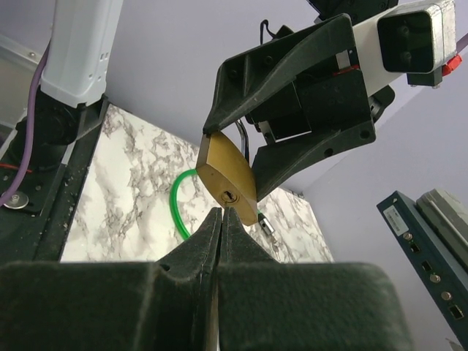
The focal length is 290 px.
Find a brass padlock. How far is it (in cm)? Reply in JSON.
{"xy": [223, 170], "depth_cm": 17.0}
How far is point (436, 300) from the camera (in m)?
0.37
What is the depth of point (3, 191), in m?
0.37
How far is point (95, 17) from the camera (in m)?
0.30
